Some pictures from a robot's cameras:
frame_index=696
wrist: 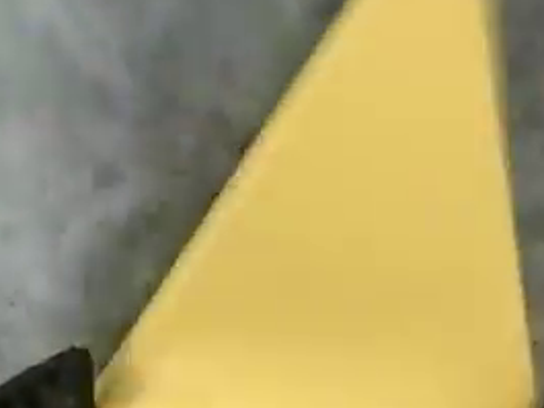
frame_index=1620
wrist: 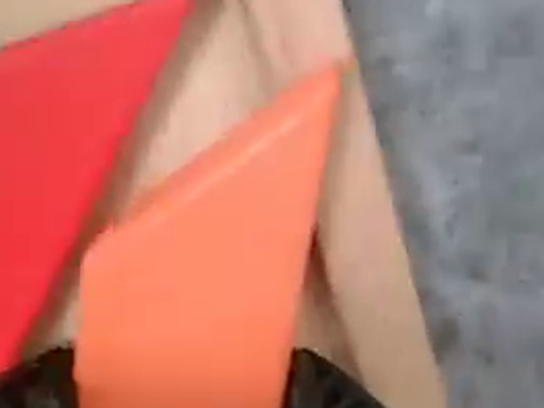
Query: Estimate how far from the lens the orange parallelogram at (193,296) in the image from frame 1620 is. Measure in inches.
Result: 4.6 inches.
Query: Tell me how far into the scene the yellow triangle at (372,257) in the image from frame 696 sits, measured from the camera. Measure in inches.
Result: 4.5 inches.
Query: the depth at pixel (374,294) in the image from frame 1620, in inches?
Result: 5.3 inches.
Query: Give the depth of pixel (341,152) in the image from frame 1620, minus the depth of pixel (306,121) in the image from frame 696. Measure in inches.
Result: 0.8 inches.
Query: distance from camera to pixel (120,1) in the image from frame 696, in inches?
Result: 4.2 inches.
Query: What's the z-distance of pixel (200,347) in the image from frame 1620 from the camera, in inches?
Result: 4.7 inches.
